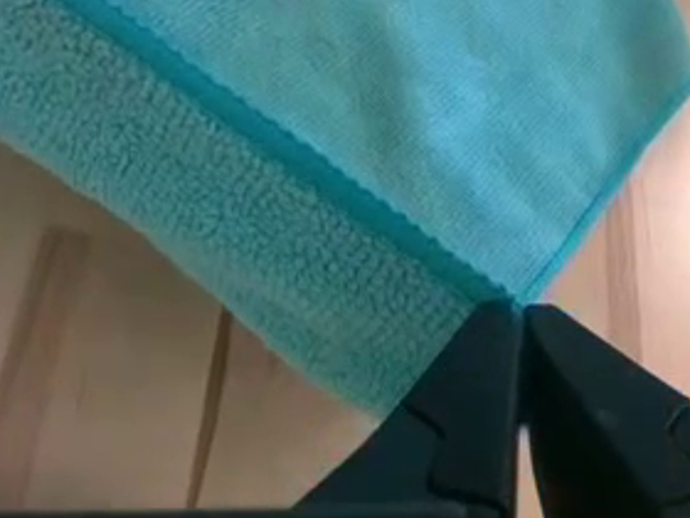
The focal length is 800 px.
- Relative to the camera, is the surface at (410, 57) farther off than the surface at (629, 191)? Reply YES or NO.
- NO.
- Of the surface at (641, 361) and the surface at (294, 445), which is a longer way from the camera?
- The surface at (641, 361).
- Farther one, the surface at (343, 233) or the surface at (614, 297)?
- The surface at (614, 297).
